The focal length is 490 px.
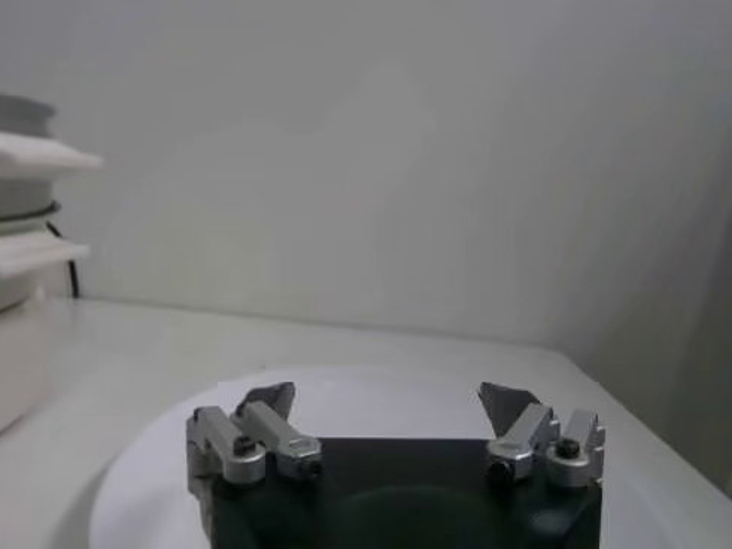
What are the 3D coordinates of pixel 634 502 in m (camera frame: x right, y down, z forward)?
(0.168, 0.142, 0.302)

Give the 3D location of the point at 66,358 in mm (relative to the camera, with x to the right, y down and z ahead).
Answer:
(-283, 79, 457)

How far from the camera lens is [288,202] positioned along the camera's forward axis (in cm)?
60.3

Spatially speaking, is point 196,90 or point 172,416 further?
point 196,90

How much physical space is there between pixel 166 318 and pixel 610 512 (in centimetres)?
49.9

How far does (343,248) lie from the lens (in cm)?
61.7

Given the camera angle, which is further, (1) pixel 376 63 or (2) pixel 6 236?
(1) pixel 376 63

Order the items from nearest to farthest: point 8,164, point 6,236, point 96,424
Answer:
point 8,164
point 6,236
point 96,424

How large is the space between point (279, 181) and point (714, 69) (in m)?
0.533

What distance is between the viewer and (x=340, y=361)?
523 mm

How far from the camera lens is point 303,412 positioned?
385mm

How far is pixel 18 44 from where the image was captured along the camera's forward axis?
0.568 meters

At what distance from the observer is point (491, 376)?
535 millimetres

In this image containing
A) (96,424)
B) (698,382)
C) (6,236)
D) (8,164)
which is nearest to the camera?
(8,164)

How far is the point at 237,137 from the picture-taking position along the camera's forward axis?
1.933 feet

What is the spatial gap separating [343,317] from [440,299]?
12.8cm

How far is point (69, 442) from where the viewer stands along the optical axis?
0.333 m

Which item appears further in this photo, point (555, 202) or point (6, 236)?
point (555, 202)

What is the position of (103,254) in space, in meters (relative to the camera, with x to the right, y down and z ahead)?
(-0.331, -0.025, 0.614)

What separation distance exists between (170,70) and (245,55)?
0.091 meters

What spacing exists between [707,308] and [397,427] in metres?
0.501

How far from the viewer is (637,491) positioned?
0.311 metres

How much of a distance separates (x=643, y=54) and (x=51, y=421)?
2.280 feet
